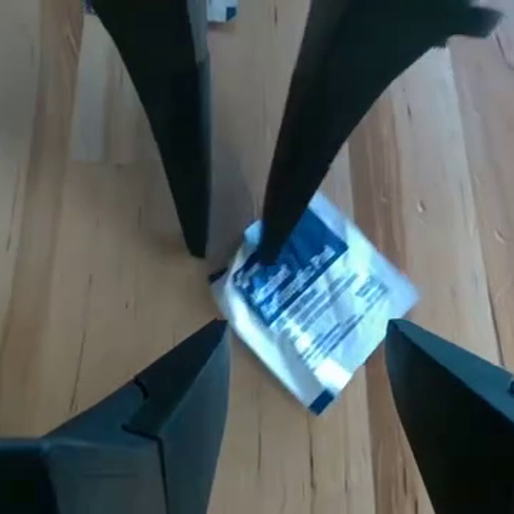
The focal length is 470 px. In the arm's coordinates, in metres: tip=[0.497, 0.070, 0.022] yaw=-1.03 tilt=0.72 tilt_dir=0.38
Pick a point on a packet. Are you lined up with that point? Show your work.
Packet: pixel (327, 306)
Spot straight below the gripper: (295, 351)
Offset right in the picture ~ 0.010 m
Offset up in the picture ~ 0.014 m
Picture right, in the arm's axes = (cos(yaw), sin(yaw)) = (cos(-1.03), sin(-1.03)) = (0.515, -0.857)
Picture up, in the arm's axes = (-sin(yaw), cos(yaw)) = (0.857, 0.515)
Move = offset right * picture right + offset up * picture up = 0.010 * (0.515, -0.857) + 0.014 * (0.857, 0.515) = (0.017, -0.001) m
Goal = tip + move = (0.497, 0.070) + (0.017, -0.001) = (0.514, 0.069) m
Length of the move = sqrt(0.017**2 + (-0.001)**2) = 0.017 m
Lined up (within 0.02 m)? 0.017 < 0.02, so yes
